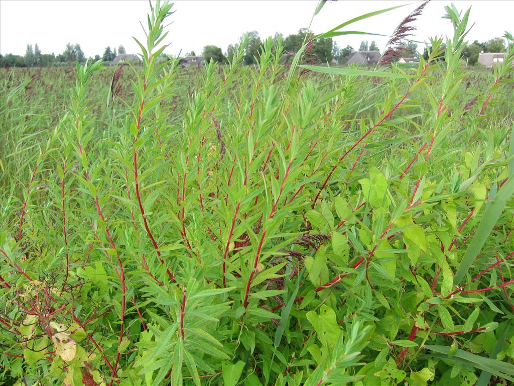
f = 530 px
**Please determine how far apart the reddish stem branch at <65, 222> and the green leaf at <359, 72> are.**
About 103 cm

